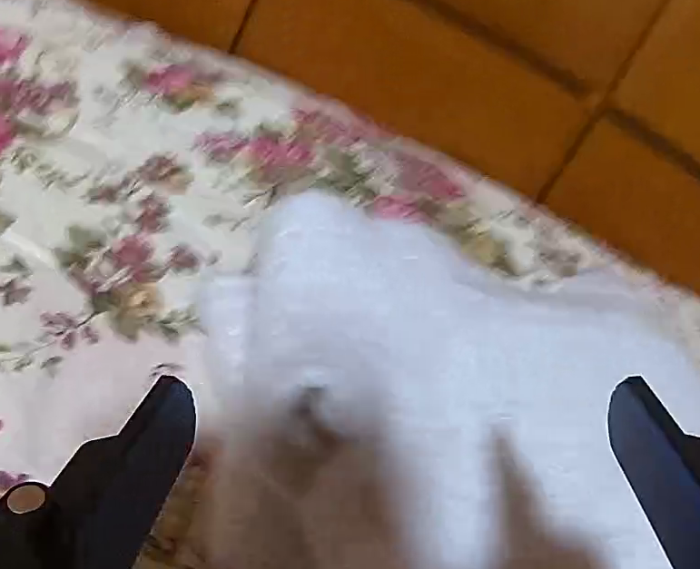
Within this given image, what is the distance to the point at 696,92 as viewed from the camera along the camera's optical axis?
1.831 ft

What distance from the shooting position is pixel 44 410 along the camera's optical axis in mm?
169

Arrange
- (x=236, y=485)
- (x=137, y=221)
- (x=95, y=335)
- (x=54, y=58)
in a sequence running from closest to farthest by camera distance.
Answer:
(x=236, y=485) < (x=95, y=335) < (x=137, y=221) < (x=54, y=58)

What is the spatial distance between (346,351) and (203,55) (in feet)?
1.358

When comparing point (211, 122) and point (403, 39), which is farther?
point (403, 39)

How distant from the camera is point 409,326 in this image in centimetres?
21.5

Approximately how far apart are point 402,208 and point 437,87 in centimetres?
24.6

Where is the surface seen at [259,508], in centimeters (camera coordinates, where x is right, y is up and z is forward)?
(-3.0, -7.3, 16.9)

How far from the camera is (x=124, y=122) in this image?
0.342 meters

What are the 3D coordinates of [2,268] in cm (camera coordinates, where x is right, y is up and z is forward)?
(-14.8, 0.3, 20.3)

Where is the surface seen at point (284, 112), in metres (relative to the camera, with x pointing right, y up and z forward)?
(-0.058, 0.147, 0.460)

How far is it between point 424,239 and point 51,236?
0.598 feet

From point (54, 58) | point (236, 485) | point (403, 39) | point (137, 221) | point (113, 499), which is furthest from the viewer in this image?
point (403, 39)

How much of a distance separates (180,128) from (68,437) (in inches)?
10.15

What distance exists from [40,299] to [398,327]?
0.480 feet

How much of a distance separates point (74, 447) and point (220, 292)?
0.338 feet

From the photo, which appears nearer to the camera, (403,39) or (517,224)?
(517,224)

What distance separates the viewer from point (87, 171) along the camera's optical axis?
286 mm

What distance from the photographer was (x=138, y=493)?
8.7cm

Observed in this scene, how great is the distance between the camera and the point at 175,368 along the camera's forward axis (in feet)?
0.706

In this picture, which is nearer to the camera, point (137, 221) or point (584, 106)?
point (137, 221)

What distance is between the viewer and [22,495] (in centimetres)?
7.2

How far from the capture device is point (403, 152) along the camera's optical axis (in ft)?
1.712
